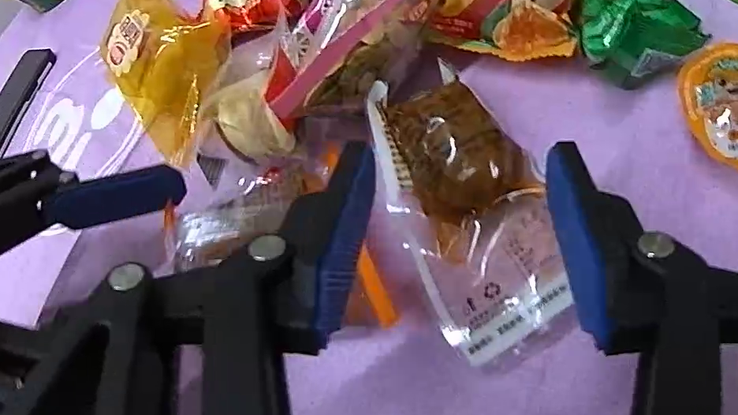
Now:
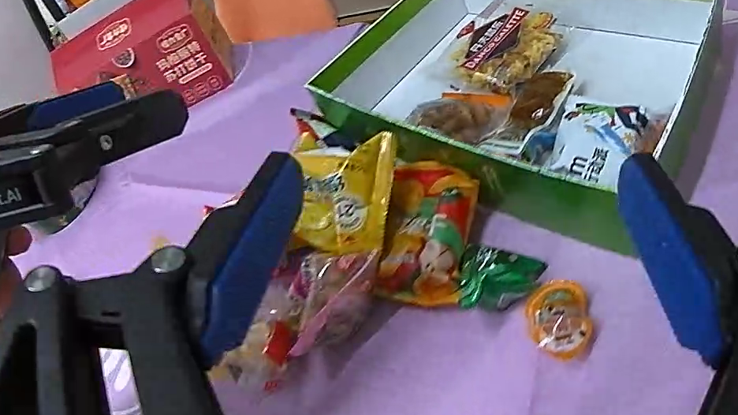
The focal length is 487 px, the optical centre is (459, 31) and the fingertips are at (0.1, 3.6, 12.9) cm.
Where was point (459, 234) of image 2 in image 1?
out of view
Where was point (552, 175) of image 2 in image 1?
out of view
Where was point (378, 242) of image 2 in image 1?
out of view
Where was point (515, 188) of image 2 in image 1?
out of view
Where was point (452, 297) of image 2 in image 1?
[562, 47]
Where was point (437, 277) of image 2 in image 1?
[539, 11]
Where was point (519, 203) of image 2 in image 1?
out of view
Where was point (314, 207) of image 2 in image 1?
out of view
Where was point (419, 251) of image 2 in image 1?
out of view
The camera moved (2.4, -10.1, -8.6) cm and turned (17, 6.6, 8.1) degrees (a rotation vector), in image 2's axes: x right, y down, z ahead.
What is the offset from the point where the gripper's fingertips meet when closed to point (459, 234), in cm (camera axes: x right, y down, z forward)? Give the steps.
In image 1: out of view, so can't triangulate
Depth by eye ~ 27.5 cm
Right of the camera ~ 0.0 cm
Down from the camera ~ 12.3 cm
Offset = (right, down, depth) - fingertips = (0.0, 12.3, 27.5) - (0.1, 3.6, 12.9) = (-0.1, 8.7, 14.6) cm
Would closing now pinch that exact spot? no
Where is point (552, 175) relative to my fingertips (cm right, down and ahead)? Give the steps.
In image 1: out of view, so can't triangulate
Depth by eye ~ 24.1 cm
Right of the camera ~ 4.8 cm
Down from the camera ~ 7.5 cm
Offset = (right, down, depth) - fingertips = (4.8, 7.5, 24.1) - (0.1, 3.6, 12.9) = (4.7, 3.9, 11.2) cm
Would closing now pinch that exact spot? no
